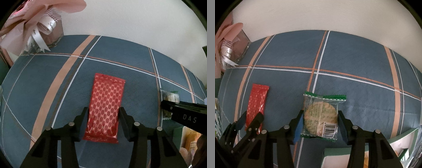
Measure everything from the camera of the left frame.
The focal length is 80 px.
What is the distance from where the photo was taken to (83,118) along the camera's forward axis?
0.289ft

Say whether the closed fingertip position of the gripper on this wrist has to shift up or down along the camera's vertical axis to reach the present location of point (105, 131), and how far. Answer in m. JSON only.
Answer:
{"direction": "down", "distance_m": 0.027}

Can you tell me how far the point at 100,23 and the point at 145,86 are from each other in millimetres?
263

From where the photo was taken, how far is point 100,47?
216mm

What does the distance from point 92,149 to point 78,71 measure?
0.153 m

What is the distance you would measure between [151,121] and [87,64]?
18.2 centimetres

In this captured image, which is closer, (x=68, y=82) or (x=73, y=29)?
(x=68, y=82)

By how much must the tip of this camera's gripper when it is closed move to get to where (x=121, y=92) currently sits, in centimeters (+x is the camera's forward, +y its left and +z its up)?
(0.5, -3.2, 3.0)

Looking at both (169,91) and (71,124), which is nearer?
(71,124)

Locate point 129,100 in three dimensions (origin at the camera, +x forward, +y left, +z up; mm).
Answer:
(139, -48, -20)

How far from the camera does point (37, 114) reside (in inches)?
4.42

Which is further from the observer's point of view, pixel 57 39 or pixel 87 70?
pixel 57 39

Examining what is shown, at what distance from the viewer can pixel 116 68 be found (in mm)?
175

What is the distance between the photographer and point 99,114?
11.6 centimetres

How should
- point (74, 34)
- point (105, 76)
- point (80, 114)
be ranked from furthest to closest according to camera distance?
point (74, 34)
point (105, 76)
point (80, 114)

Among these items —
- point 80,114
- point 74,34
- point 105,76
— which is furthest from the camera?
point 74,34

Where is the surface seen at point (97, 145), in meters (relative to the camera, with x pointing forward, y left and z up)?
(0.099, 0.009, -0.088)

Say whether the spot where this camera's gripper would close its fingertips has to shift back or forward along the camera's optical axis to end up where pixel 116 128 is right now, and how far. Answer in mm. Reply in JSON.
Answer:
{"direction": "back", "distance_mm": 23}

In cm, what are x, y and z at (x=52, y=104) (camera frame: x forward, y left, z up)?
(12.6, 9.6, -2.9)

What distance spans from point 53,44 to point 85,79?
0.738ft

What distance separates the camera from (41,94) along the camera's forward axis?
0.439ft

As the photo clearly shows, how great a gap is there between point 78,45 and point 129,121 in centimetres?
25.3

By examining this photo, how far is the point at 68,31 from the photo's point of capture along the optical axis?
25.4 centimetres

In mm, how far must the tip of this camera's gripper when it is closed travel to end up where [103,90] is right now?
31

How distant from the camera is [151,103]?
0.136 metres

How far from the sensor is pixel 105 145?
10.0 centimetres

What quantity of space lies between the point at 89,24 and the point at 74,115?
1.014 ft
